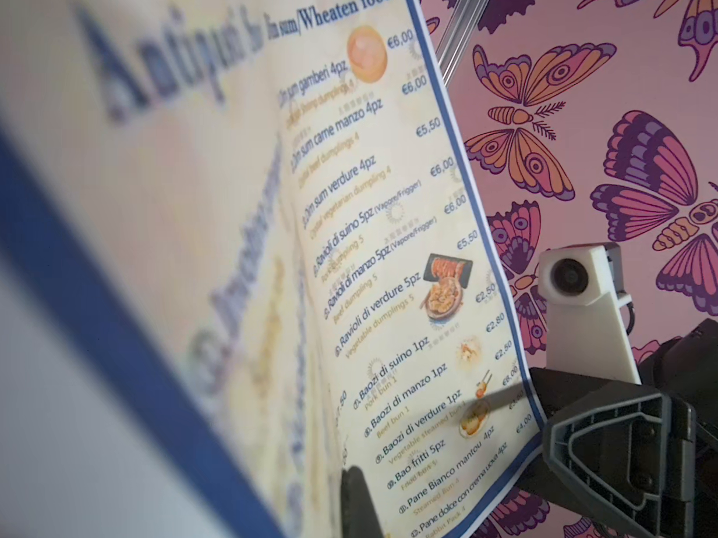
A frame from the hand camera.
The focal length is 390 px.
Operator: Checking: how far is point (590, 403) from my camera right now? In cm, please. Digits only.
Robot: 19.4
Operator: Relative to the camera, is point (478, 117) nearer than point (596, 387)?
Robot: No
Operator: Tell me the distance from the viewpoint to point (544, 137). In cm, please. Digits only.
Robot: 62.8
